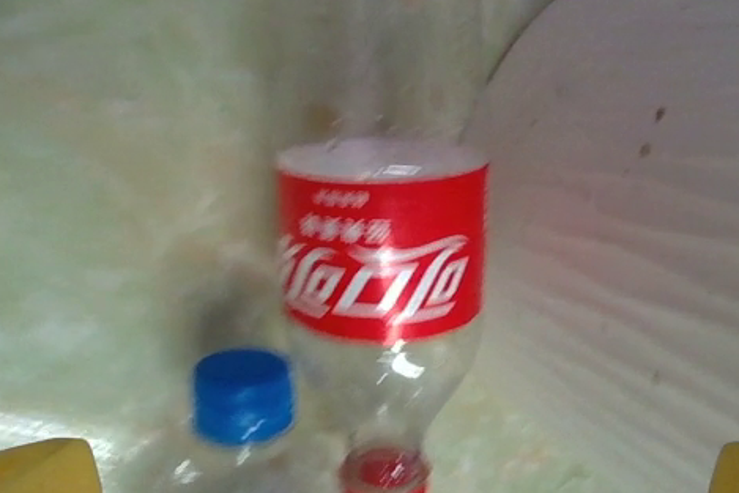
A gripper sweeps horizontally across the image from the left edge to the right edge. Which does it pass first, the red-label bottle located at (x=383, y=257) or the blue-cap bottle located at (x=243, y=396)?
the blue-cap bottle
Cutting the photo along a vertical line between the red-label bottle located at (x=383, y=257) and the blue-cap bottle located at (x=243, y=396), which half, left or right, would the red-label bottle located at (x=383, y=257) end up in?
right
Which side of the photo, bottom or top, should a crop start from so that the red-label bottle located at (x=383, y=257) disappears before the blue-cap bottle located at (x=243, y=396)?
top
